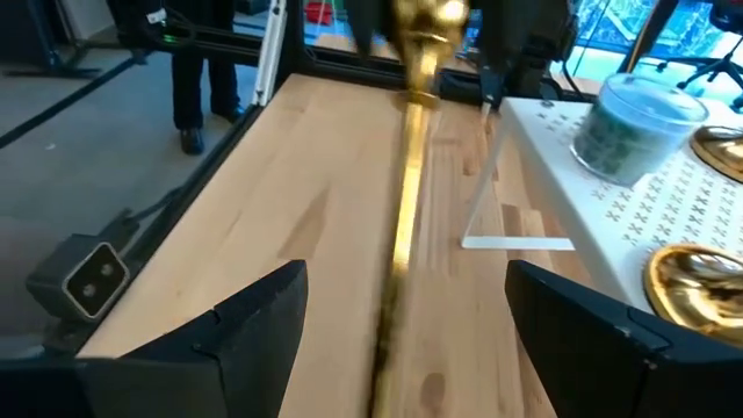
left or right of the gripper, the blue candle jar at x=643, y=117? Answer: Right, judging by the image.
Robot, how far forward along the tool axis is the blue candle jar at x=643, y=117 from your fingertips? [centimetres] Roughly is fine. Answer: 10 centimetres in the pointing direction.
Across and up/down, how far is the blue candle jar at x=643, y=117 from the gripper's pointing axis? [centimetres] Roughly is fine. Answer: It's 12 centimetres right and 3 centimetres up in the gripper's frame.
